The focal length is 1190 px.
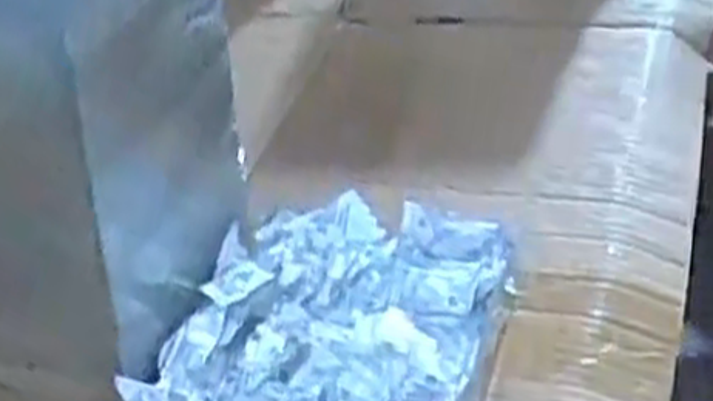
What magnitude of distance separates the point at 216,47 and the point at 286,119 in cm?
45.8

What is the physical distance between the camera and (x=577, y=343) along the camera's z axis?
66.0 centimetres

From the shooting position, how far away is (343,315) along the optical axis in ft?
2.154

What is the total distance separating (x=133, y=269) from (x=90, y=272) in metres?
0.055

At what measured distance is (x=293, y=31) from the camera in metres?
1.037

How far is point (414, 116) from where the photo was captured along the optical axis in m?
1.099

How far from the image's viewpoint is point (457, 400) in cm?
59.9

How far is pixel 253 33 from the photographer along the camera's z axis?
106.0cm

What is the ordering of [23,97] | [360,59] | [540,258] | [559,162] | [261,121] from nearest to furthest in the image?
1. [23,97]
2. [540,258]
3. [559,162]
4. [360,59]
5. [261,121]

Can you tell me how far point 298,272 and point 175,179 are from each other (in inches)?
3.43

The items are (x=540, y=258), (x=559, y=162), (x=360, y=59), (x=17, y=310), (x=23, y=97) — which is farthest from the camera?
(x=360, y=59)

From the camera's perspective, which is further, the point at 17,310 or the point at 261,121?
the point at 261,121

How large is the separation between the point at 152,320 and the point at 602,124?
349 millimetres

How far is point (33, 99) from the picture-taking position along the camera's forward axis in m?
0.539

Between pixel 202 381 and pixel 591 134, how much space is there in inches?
13.70

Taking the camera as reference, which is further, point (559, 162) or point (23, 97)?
point (559, 162)

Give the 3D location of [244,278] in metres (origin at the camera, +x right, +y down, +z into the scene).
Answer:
(-0.060, 0.042, 0.638)

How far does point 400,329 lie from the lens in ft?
2.113

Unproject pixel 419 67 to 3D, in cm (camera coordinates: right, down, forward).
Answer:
(5.4, -11.6, 103.5)

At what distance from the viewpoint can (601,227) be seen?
0.744 m

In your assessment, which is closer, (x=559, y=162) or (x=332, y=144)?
(x=559, y=162)

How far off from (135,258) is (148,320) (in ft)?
0.114

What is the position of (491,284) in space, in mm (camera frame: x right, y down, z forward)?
(73, 46, 658)
